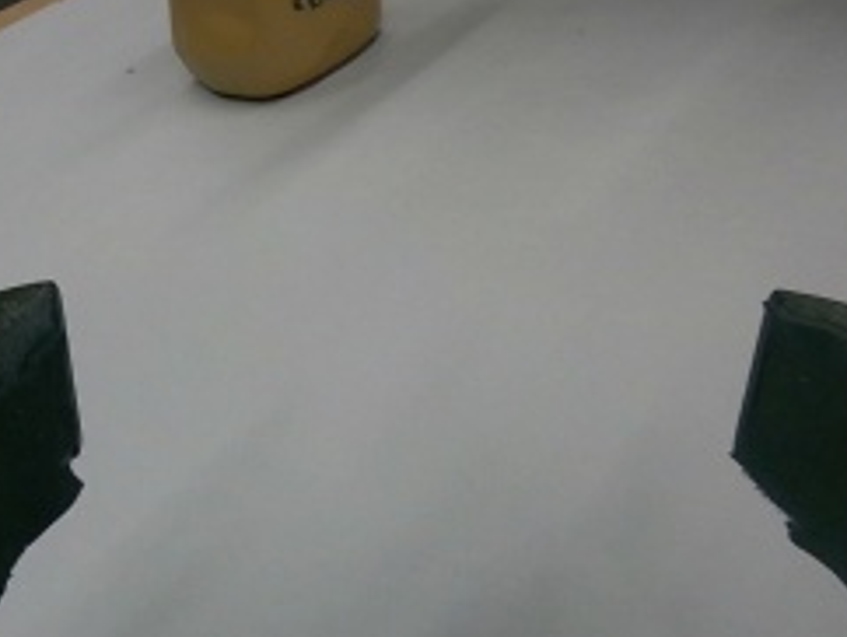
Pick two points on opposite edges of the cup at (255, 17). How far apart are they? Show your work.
Actual span ≈ 8.1 cm
Edges: (169, 17), (379, 17)
Span in the image = 379 - 169 = 210 px
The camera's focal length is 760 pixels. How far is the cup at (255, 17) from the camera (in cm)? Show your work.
Distance = focal length · actual span / span in the image = 760 · 8.1 / 210 = 29.3 cm
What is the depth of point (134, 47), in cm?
35.6
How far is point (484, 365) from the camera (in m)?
0.179
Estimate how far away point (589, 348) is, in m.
0.177
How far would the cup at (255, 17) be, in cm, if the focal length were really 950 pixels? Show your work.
Distance = focal length · actual span / span in the image = 950 · 8.1 / 210 = 36.6 cm
